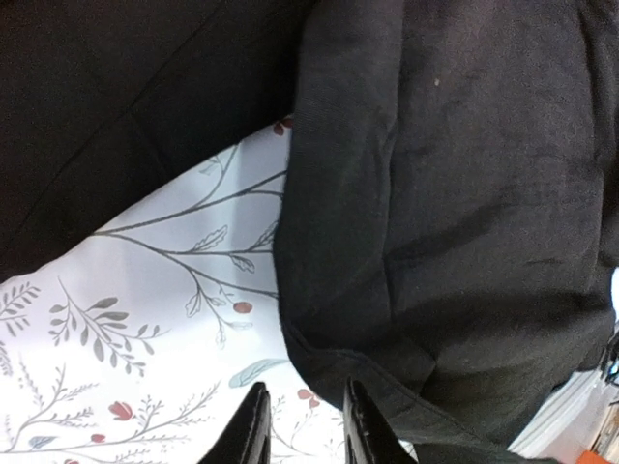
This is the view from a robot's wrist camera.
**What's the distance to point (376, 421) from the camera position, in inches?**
Maybe 2.7 in.

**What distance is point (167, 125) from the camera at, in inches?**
4.4 in, roughly.

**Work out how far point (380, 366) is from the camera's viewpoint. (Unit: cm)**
Roughly 15.4 cm.

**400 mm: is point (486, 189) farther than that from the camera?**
no

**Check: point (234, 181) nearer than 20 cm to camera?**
yes

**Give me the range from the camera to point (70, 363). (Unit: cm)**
Approximately 11.1 cm.

